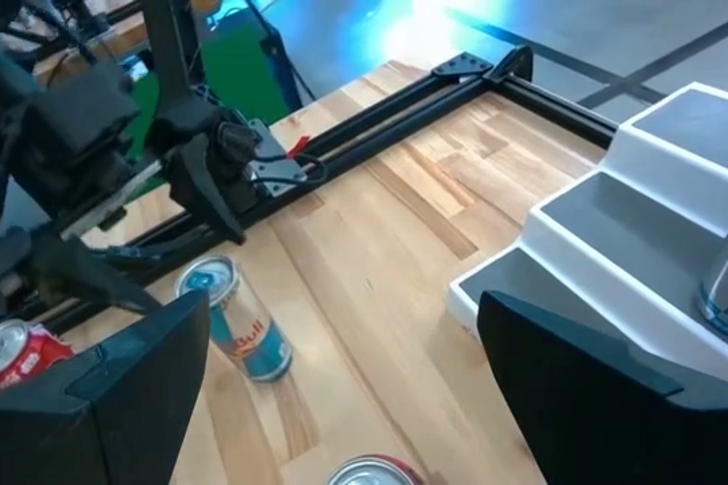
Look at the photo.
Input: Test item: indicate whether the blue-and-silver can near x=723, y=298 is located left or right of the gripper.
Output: right
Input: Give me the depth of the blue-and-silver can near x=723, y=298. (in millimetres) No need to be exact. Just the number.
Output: 245
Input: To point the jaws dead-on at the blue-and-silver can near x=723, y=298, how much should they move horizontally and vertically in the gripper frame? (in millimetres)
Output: right by 219 and down by 61
